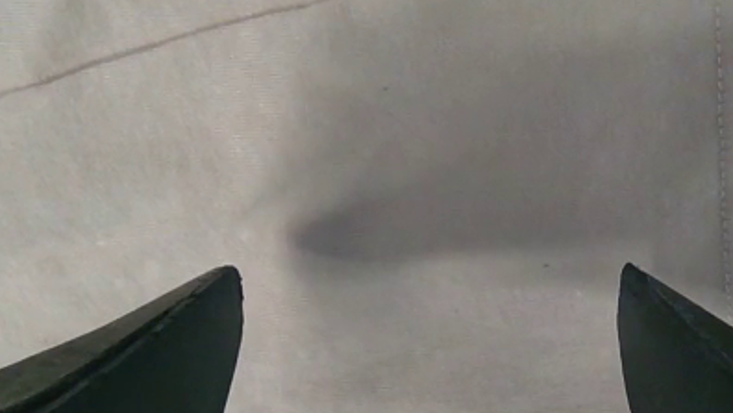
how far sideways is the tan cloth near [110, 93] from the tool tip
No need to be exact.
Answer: 69 millimeters to the left.
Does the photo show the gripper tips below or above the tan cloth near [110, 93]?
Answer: Below.
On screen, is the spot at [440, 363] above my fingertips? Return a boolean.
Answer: False.
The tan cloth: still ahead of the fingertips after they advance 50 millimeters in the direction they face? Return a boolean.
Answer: False
